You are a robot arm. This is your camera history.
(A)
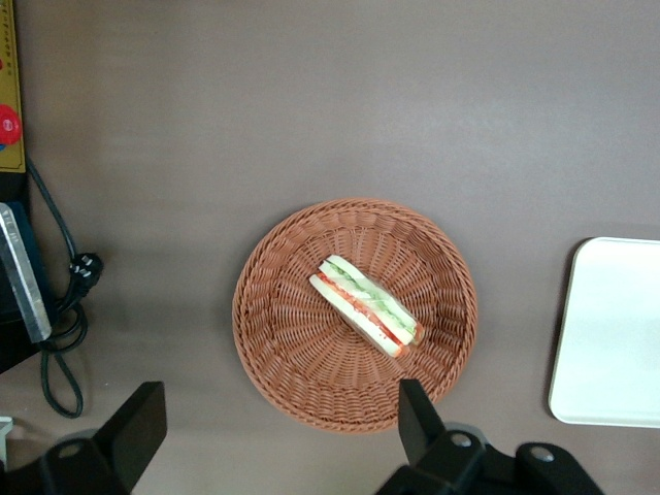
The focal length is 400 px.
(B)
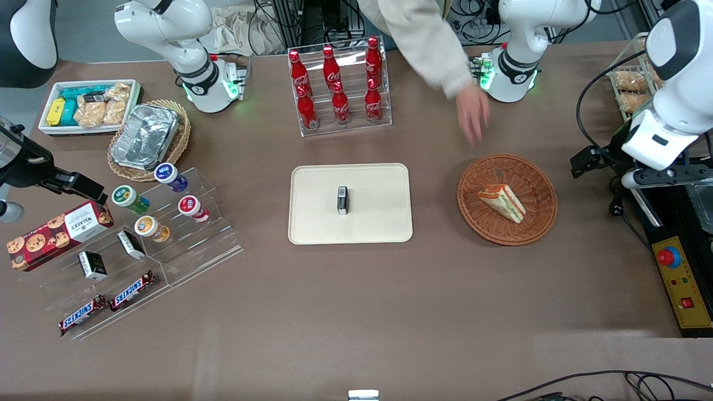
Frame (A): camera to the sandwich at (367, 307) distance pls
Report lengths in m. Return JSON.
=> {"result_m": 0.435}
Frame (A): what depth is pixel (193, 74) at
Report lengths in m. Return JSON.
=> {"result_m": 0.477}
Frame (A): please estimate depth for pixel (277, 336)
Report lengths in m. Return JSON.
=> {"result_m": 0.523}
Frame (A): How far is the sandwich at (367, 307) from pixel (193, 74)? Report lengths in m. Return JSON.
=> {"result_m": 0.344}
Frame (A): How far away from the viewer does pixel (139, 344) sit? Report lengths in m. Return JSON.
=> {"result_m": 0.532}
